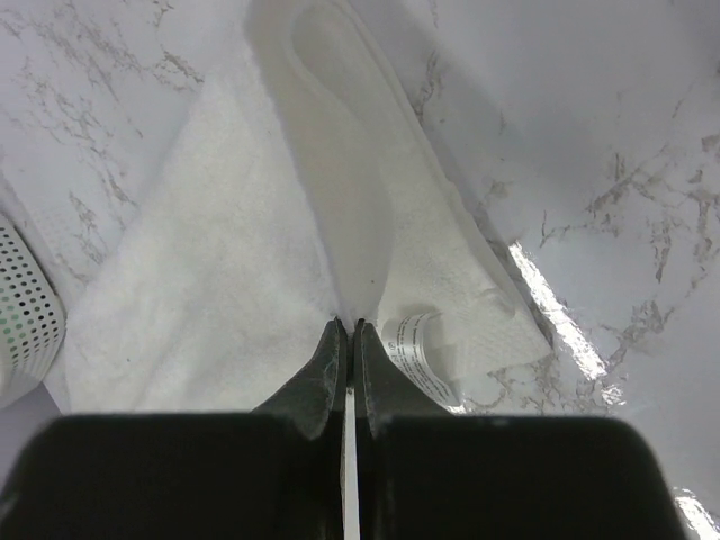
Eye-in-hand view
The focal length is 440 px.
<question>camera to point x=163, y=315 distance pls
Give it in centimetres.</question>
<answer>34.7</answer>
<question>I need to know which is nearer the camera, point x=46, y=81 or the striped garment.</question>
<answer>Not in frame.</answer>
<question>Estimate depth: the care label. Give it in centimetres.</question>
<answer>23.4</answer>
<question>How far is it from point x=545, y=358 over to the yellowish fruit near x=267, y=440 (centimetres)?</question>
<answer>Not in this picture.</answer>
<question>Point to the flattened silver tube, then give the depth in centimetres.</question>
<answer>Flattened silver tube not visible.</answer>
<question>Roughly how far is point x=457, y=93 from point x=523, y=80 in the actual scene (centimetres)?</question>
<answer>2.9</answer>
